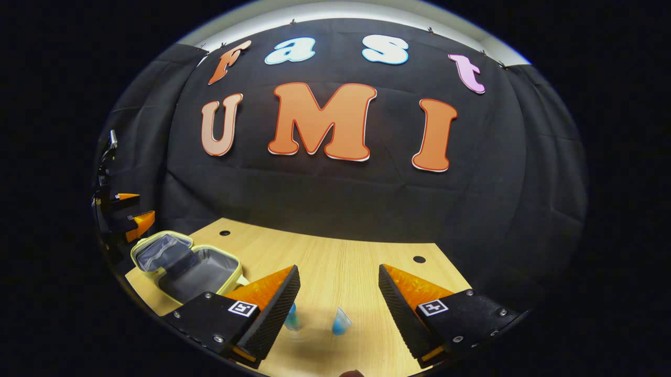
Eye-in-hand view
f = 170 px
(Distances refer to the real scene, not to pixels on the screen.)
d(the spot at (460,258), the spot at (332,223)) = 0.694 meters
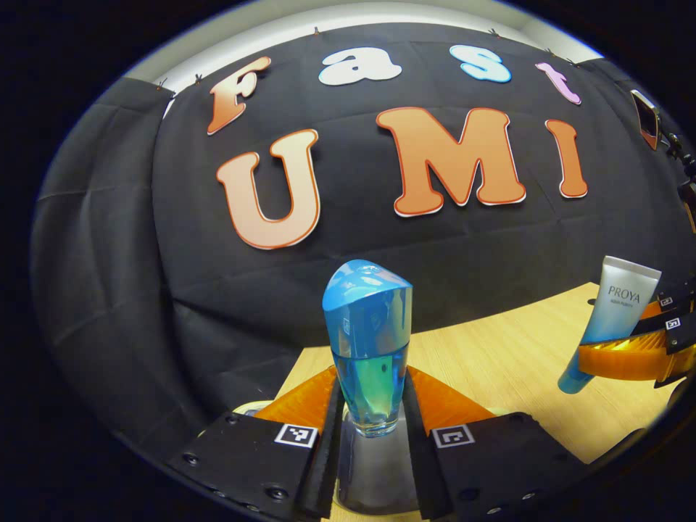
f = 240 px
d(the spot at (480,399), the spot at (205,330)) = 0.889 meters
